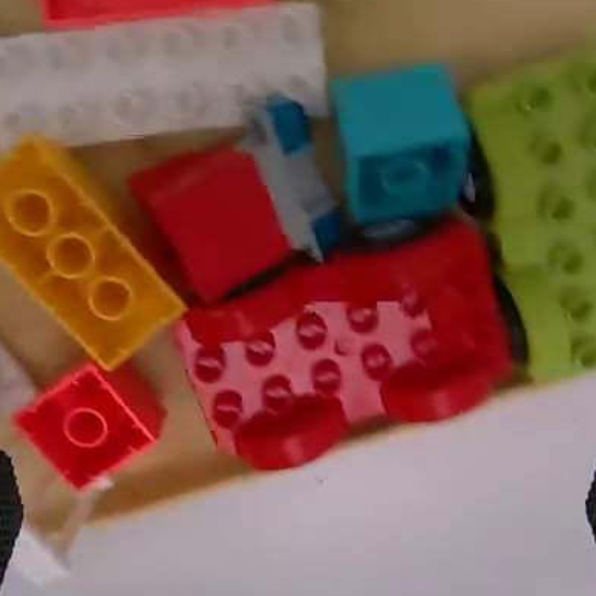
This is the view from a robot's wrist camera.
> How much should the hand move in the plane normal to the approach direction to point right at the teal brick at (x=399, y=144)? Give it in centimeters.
Shift 2.4 centimeters to the right and 3.2 centimeters up.
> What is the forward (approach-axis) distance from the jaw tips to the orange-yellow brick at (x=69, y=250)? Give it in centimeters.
Around 8.6 centimeters to go.
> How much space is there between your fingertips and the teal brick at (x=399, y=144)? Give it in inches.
Something like 3.7 inches.
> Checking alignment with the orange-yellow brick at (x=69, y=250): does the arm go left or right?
Looks like left.
